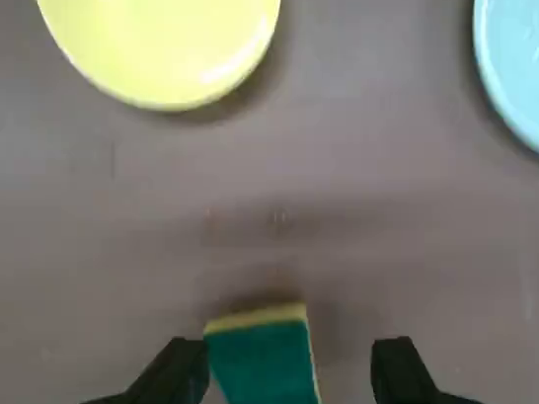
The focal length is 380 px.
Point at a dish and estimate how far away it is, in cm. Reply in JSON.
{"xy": [161, 39], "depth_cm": 22.5}
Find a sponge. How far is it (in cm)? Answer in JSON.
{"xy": [267, 374], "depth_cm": 25.0}
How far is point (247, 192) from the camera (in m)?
0.254
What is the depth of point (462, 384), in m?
0.290
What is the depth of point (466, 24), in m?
0.238
